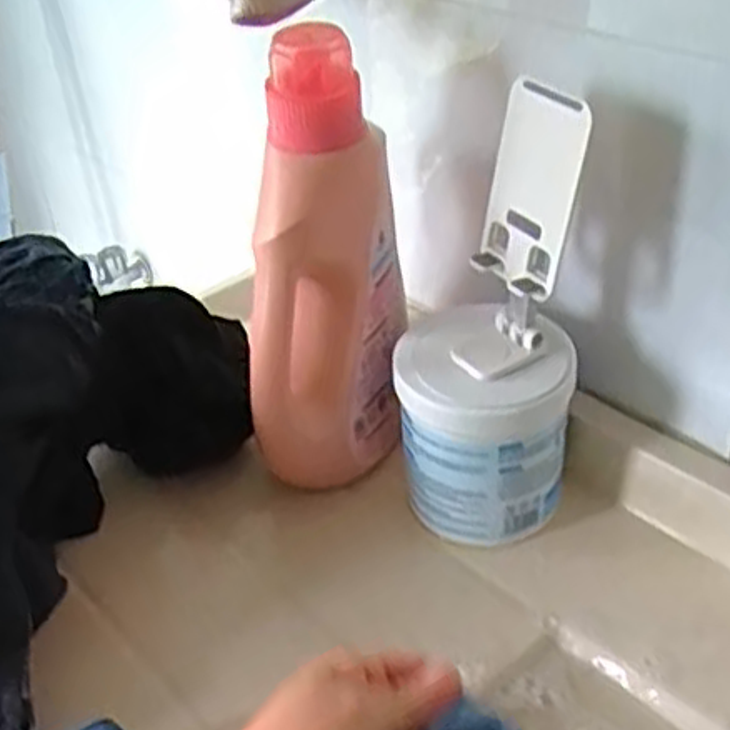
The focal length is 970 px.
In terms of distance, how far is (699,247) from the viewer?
1.907 ft

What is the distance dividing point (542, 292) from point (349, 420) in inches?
6.68

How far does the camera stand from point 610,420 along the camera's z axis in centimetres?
67.1

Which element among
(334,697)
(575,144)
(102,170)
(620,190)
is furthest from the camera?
(102,170)

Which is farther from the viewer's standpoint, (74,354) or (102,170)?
(102,170)

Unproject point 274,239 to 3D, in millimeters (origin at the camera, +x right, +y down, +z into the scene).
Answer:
(-54, -74, 578)

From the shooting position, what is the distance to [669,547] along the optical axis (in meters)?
0.629

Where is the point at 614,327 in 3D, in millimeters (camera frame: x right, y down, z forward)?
(165, -25, 647)

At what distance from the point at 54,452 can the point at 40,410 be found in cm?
4.2

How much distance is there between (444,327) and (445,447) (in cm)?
8.5

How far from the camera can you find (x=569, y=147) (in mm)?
530

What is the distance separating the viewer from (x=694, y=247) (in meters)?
0.583

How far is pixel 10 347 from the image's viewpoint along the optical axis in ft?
1.836

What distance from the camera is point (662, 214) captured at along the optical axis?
585 mm

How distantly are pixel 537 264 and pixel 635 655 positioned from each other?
23.9 cm

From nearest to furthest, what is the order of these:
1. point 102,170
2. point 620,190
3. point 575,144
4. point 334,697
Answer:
1. point 334,697
2. point 575,144
3. point 620,190
4. point 102,170

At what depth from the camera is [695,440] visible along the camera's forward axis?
0.626 m

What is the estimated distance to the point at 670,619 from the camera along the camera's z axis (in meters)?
0.592

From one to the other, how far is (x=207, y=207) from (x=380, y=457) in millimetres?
906

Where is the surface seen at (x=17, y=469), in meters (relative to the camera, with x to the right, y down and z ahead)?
(-0.199, 0.060, 0.554)

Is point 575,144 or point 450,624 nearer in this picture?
point 575,144

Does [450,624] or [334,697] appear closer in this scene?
[334,697]

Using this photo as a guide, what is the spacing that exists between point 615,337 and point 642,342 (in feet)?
0.070
